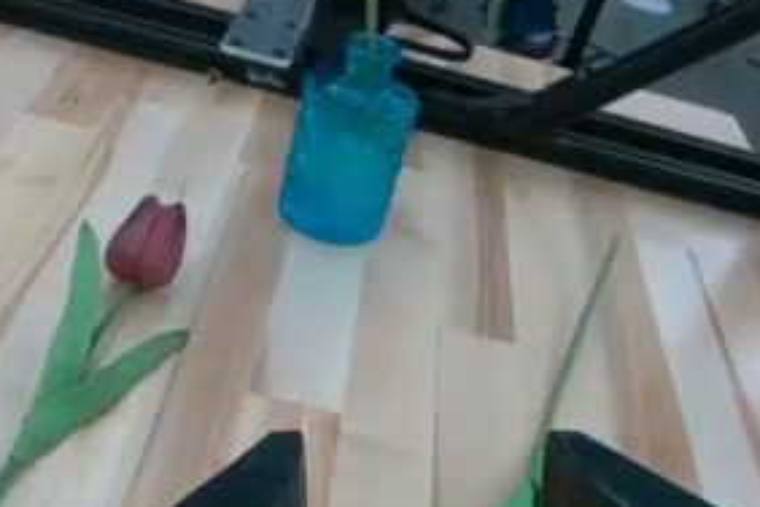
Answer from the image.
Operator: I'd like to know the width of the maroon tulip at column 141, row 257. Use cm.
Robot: I'd say 3.3 centimetres.
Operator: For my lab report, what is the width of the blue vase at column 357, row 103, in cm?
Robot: Probably around 6.1 centimetres.
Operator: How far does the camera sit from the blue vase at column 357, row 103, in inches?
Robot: 18.3 inches or so.
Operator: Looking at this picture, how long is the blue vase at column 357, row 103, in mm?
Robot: Roughly 114 millimetres at its longest.
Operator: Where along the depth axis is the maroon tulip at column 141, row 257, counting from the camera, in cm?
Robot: It's 41.0 centimetres away.
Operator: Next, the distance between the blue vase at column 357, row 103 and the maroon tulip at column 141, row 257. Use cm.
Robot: Just about 14.4 centimetres.
